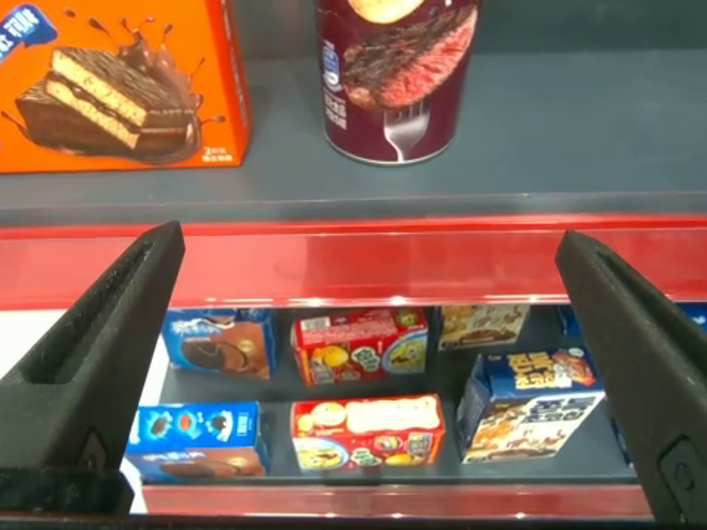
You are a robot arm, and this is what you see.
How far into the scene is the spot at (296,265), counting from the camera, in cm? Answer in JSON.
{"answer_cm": 20.8}
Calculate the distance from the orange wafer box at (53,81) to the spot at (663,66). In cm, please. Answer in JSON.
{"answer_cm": 31.1}
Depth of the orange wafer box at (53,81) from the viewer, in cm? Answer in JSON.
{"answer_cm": 19.4}
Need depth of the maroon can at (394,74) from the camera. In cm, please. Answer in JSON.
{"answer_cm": 19.7}
